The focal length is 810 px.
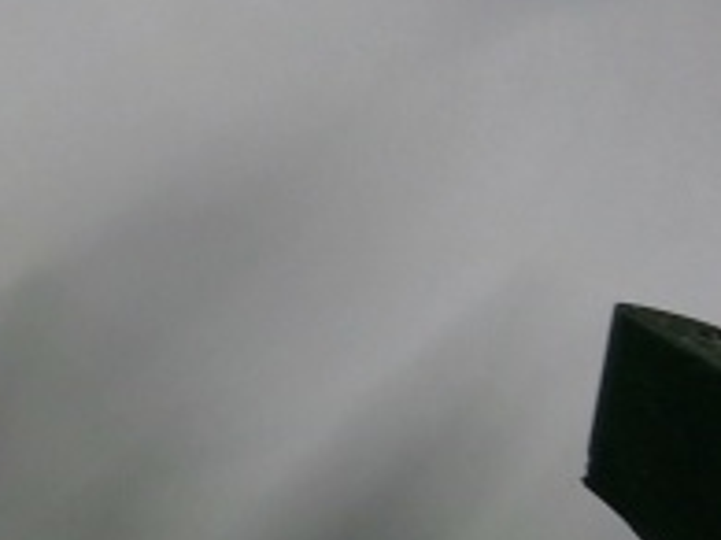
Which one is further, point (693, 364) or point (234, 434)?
point (234, 434)

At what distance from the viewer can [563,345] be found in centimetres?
15.2

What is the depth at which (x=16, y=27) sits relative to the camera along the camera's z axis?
0.490 feet

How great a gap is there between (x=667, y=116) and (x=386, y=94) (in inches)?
2.27

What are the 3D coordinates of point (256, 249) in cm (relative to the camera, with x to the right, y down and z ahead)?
(-1.9, -0.4, 14.4)

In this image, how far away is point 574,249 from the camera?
0.159 metres

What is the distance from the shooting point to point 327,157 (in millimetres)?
154

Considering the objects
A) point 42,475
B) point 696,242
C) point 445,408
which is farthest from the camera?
point 696,242

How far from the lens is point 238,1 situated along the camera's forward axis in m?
0.163

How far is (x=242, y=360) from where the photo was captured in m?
0.136

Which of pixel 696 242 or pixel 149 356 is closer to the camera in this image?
pixel 149 356

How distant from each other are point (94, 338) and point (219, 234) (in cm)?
2.9

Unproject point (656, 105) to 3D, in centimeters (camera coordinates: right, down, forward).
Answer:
(5.8, -3.3, 17.6)

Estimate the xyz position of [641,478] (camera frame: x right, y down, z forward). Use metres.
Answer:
(0.030, 0.023, 0.095)

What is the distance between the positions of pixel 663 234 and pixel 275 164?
0.075 m

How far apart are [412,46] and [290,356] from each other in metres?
0.071

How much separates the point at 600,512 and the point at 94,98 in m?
0.116

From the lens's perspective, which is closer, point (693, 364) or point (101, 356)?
point (693, 364)

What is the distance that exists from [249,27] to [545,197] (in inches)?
2.62

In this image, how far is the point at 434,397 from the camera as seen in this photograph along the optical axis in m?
0.142

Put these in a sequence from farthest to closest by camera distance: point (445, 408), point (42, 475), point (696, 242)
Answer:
point (696, 242) → point (445, 408) → point (42, 475)

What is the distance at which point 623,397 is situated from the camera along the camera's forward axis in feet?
0.320

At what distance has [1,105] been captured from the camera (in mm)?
142
